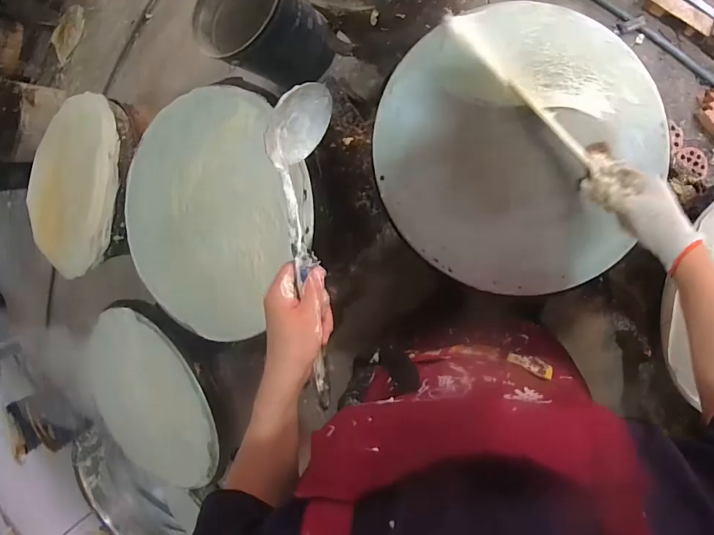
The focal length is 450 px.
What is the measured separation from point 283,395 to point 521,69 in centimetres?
47.1

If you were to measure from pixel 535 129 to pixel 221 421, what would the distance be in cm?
68.2

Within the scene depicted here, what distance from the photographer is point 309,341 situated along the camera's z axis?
0.423 m

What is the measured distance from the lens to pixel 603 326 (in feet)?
3.923

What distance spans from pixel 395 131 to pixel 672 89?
103.2 centimetres

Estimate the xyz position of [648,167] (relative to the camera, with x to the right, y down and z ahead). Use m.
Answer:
(0.364, -0.128, 0.472)

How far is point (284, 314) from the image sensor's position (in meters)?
0.419

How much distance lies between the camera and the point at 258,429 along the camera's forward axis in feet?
1.376

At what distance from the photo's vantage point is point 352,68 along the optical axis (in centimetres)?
132.6

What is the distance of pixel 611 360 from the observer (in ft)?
3.907

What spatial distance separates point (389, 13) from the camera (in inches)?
25.04

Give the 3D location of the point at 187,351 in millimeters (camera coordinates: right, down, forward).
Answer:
(-310, 146, 755)

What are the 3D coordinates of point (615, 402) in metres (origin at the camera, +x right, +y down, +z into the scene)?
(0.783, 0.448, 1.204)

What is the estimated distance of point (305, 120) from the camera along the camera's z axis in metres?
0.466

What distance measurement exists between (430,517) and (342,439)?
113 mm

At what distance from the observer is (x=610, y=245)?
493mm

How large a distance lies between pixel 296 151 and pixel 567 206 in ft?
1.073
